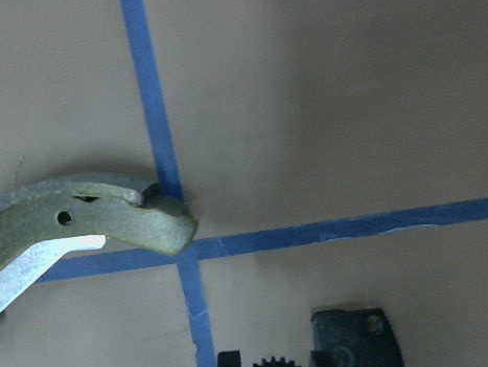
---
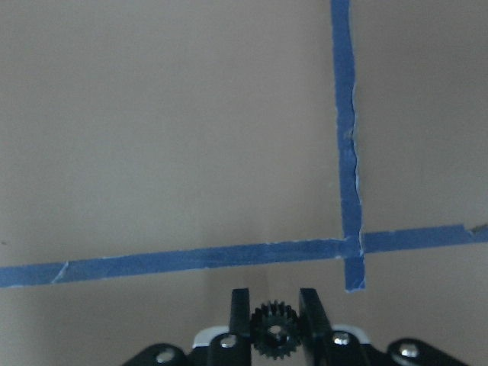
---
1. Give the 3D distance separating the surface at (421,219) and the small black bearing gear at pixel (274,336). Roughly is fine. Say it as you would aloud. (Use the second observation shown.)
Nine centimetres.
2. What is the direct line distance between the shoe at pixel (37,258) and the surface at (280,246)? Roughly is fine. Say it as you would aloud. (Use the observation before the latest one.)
Eleven centimetres.
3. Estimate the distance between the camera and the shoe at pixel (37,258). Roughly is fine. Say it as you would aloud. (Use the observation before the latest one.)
Twenty-two centimetres.
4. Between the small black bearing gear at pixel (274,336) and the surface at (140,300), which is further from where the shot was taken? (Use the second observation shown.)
The surface at (140,300).
